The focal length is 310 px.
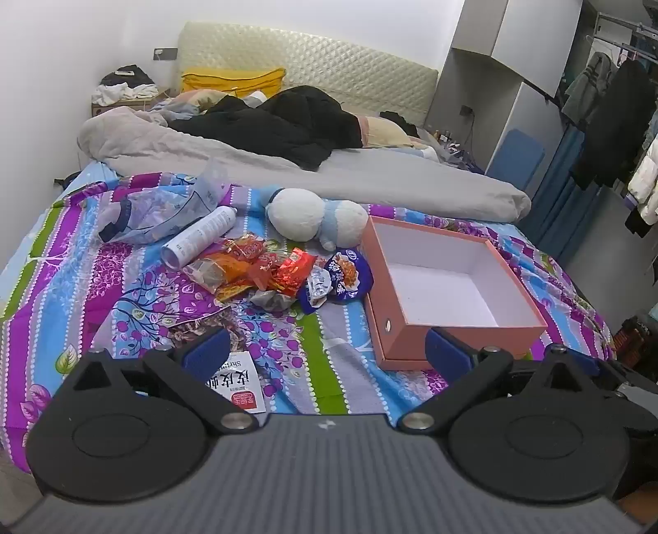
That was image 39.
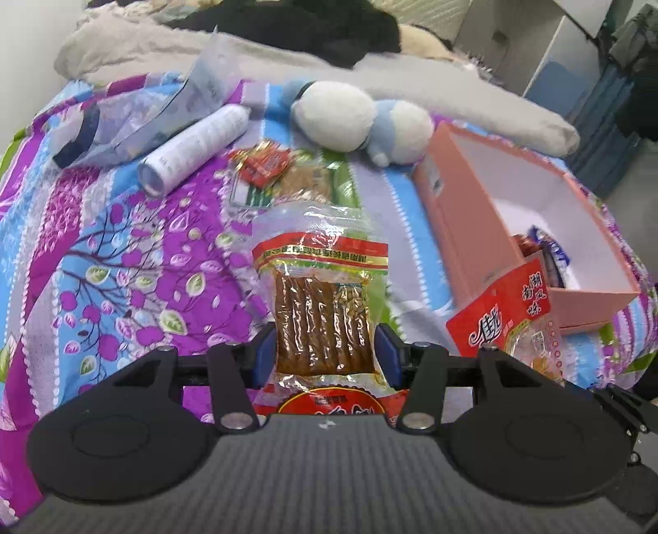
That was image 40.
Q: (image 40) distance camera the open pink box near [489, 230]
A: roughly 30.2 centimetres
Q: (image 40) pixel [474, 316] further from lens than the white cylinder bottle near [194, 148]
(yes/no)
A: no
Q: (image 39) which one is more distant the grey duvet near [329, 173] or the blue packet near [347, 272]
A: the grey duvet
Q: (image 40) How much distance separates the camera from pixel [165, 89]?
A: roughly 42.7 centimetres
